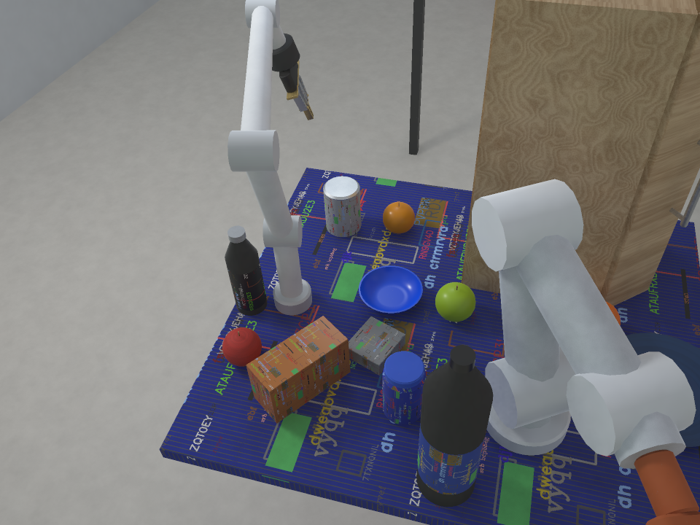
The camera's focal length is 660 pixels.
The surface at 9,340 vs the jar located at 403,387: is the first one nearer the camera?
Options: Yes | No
No
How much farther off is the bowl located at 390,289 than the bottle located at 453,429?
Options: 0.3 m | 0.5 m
0.5 m
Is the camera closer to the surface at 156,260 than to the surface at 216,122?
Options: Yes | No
Yes
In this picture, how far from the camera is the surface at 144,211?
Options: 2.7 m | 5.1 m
2.7 m
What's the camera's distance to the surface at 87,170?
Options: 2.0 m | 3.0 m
3.0 m
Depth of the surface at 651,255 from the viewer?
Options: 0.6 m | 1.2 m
1.2 m
